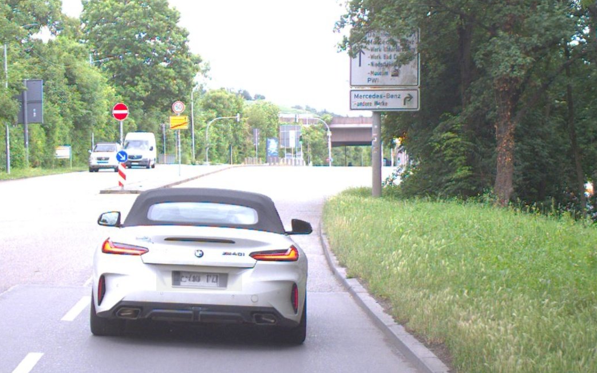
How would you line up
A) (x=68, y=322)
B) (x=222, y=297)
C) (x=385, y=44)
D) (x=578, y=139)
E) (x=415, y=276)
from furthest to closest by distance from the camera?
(x=578, y=139), (x=385, y=44), (x=415, y=276), (x=68, y=322), (x=222, y=297)

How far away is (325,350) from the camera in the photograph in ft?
54.8

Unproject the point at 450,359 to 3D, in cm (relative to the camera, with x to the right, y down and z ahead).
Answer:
(118, 134, 1533)

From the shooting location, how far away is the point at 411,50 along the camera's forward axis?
5286 cm

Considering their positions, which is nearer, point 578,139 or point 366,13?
point 366,13

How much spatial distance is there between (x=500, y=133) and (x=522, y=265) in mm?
31847

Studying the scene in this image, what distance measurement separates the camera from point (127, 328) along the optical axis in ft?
53.3

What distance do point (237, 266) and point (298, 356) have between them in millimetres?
937

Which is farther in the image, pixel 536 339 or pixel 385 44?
pixel 385 44

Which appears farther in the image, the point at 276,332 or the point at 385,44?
the point at 385,44

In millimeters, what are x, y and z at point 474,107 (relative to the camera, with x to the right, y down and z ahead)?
(4952, -2203, 55339)

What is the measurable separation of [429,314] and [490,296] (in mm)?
1969

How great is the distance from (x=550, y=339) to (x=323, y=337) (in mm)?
2959

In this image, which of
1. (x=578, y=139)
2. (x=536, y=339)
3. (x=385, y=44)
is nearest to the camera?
(x=536, y=339)

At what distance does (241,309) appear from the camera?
51.4ft

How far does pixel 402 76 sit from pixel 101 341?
3696 centimetres

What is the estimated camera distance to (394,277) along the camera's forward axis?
884 inches

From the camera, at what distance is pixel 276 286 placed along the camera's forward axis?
51.7 feet

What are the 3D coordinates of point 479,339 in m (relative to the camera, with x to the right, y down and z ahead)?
(1.38, 1.16, 15.04)

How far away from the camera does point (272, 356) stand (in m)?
16.0

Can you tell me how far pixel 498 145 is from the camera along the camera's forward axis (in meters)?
53.6

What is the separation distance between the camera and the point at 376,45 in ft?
174

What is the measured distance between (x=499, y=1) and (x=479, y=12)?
843 centimetres
